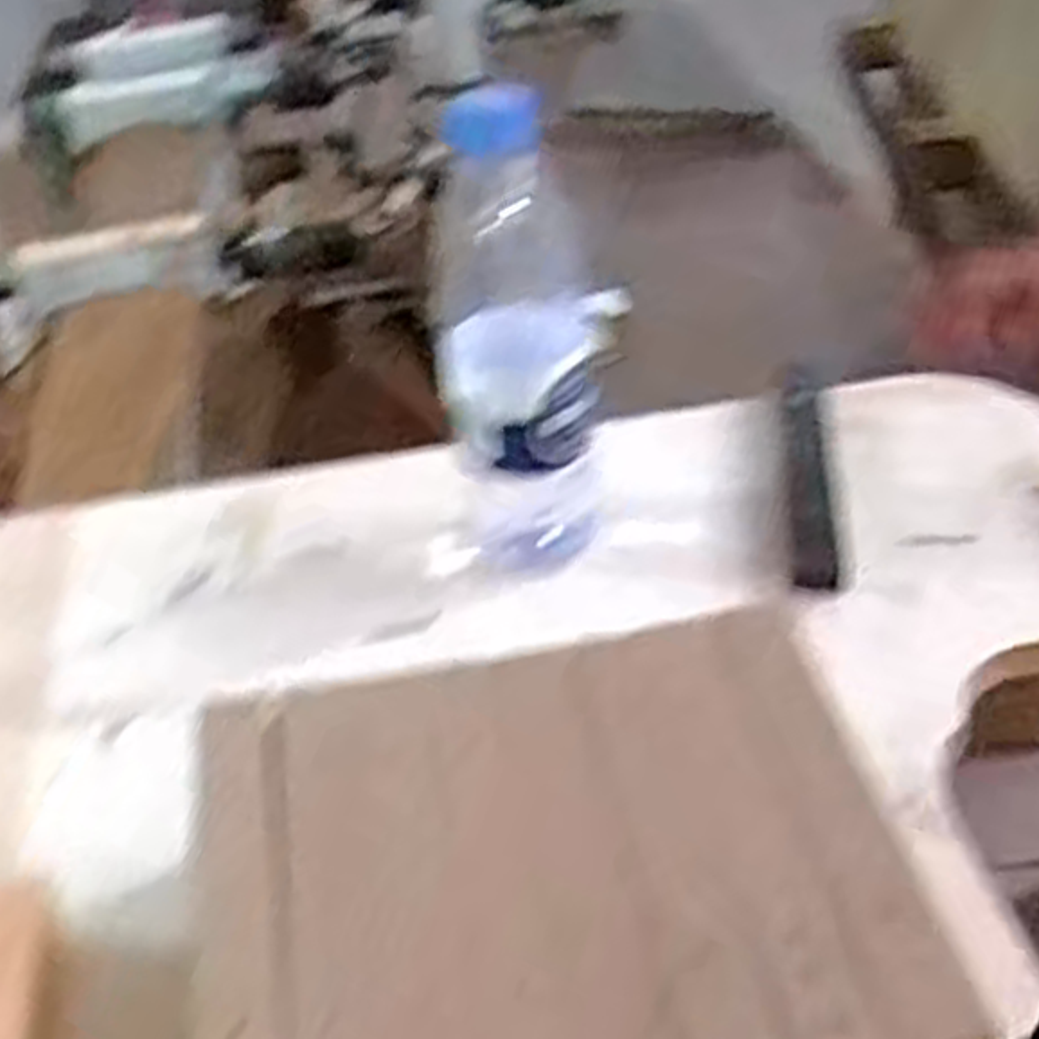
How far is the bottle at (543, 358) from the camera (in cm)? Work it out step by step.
Edges: (528, 86), (528, 571)
Physical size ≈ 21.7 cm
Apparent size = 571 - 86 = 485 px
Focal length ≈ 1400 px
Distance = focal length · physical size / apparent size = 1400 · 21.7 / 485 = 62.6 cm
